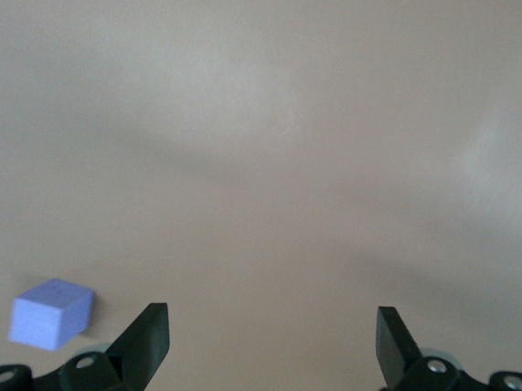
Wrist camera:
Operator: To get my fingers lined up with the purple cube, which way and how far do I move sideways (cm)?
Robot: left by 28.5 cm
Operator: how far do I still have to push forward to be even with the purple cube
Give it in cm.
Robot: 25.1 cm
